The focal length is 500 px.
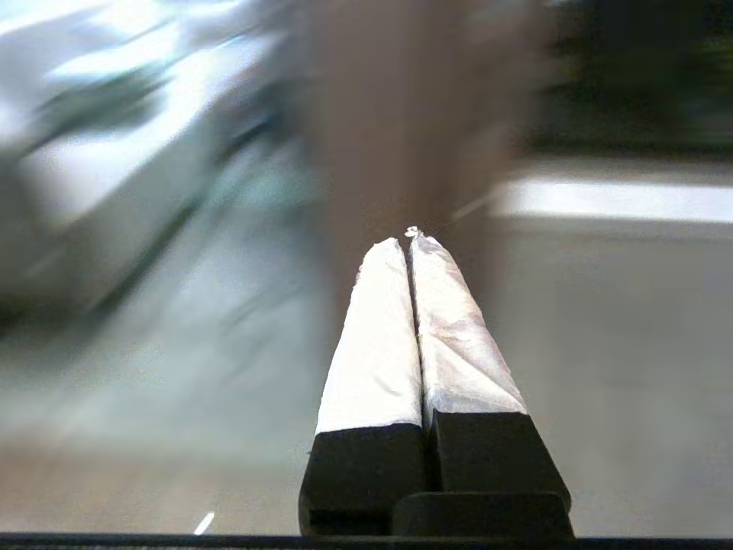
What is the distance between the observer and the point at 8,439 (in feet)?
4.46

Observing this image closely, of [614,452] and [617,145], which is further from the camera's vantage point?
[617,145]

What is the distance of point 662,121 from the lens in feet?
6.85

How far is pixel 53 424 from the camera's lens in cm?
139.2

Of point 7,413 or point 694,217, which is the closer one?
point 7,413

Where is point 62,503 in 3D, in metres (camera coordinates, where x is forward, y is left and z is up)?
(1.220, 0.759, -0.573)

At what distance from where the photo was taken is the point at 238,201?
2154 millimetres

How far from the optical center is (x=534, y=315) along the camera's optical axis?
1679mm

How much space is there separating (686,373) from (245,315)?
139.1 cm

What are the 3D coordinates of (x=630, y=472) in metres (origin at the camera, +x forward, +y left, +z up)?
(1.259, -0.673, -0.504)

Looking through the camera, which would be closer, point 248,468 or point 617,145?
point 248,468

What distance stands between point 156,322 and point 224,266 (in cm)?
32.6

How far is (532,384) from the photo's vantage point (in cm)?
147.3

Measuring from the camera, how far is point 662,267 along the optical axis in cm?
182.9

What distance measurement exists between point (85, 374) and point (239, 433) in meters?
0.55

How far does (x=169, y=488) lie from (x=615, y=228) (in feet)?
5.97

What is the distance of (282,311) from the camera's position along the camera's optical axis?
5.532 feet
